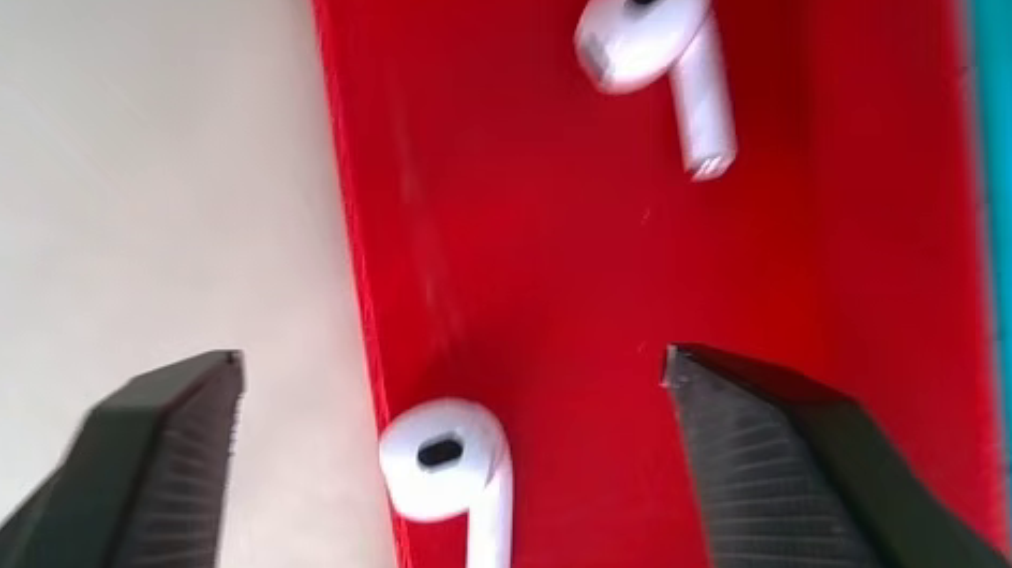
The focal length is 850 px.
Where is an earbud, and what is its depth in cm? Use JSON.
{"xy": [648, 26], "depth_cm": 12.2}
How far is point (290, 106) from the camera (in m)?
0.13
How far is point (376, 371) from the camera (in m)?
0.13
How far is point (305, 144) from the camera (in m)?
0.13
